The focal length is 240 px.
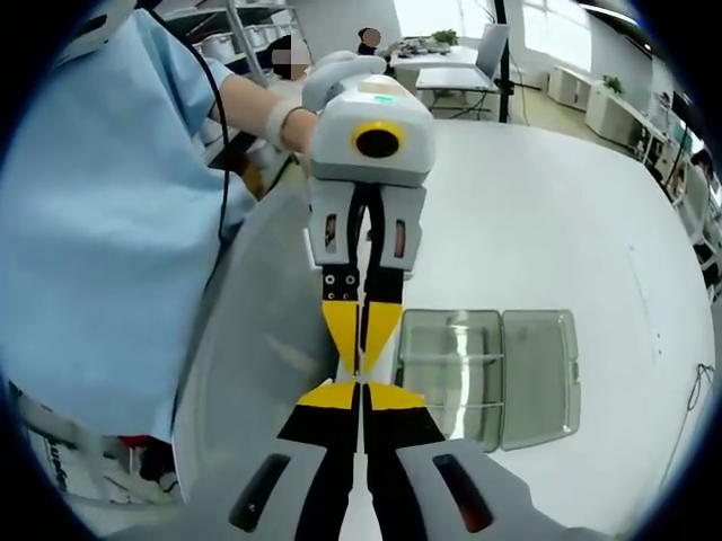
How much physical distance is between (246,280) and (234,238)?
0.051 meters

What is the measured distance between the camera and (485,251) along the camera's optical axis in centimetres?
32.8

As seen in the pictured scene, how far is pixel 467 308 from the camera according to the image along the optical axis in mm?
292

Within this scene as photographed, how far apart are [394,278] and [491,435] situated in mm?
207

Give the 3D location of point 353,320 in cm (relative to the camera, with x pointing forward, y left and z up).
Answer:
(13.8, 0.5, -2.6)

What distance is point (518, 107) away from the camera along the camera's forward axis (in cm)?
194.9

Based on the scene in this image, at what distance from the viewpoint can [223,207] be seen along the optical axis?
21.4 centimetres

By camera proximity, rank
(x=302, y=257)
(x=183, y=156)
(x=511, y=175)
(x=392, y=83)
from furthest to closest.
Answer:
(x=511, y=175) > (x=302, y=257) > (x=183, y=156) > (x=392, y=83)

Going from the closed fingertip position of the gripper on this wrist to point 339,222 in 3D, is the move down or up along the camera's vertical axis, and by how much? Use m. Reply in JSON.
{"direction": "up", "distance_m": 0.095}

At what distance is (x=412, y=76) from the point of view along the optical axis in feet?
6.038

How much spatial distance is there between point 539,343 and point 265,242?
0.357 metres

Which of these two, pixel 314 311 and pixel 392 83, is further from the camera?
pixel 314 311

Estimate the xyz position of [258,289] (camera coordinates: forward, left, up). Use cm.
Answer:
(27.0, 12.4, -1.6)

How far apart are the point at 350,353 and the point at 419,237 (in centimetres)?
8.5

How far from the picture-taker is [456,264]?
32.9 cm

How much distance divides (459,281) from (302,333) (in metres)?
0.228

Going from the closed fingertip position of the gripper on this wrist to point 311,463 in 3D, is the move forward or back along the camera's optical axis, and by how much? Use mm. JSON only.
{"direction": "back", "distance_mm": 78}

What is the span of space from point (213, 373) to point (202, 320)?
0.057 metres

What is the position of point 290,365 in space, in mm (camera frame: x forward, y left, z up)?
(289, 94, -118)

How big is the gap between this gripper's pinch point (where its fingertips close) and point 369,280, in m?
0.063

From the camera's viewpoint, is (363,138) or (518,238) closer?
(363,138)

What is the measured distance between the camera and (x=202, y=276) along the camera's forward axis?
0.201 metres

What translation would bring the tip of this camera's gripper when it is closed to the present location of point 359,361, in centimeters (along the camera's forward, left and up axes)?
(1.4, 0.6, 0.9)

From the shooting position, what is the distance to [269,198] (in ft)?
0.908

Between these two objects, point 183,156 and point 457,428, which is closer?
point 183,156

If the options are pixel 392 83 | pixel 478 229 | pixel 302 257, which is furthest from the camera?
pixel 478 229

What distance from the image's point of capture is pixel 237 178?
24.8cm
